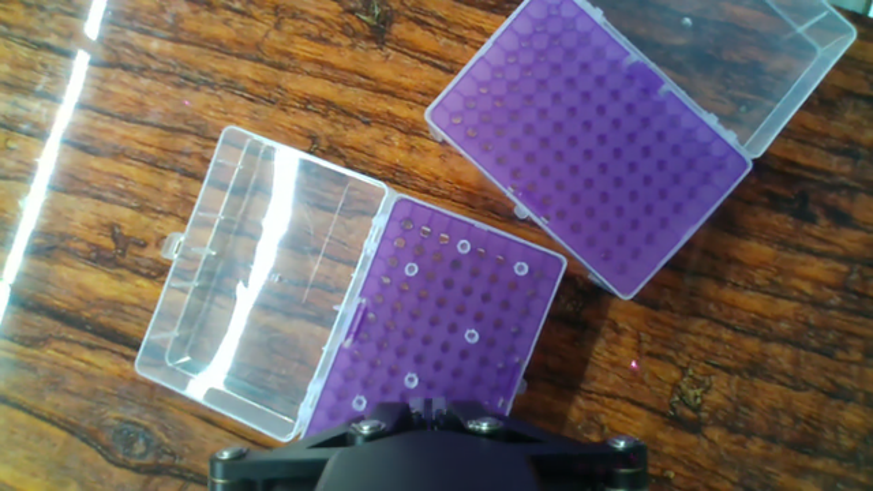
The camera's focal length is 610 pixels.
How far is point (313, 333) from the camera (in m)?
0.312
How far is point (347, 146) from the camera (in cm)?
31.3
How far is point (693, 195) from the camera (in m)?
0.269
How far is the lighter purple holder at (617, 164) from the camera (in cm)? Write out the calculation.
Physical size ≈ 12.1 cm
Opposite edges: (485, 45), (690, 234)
Size in pixels = √((690 - 485)² + (234 - 45)²) = 279 px
Depth = focal length · physical size / size in pixels = 610 · 12.1 / 279 = 26.5 cm
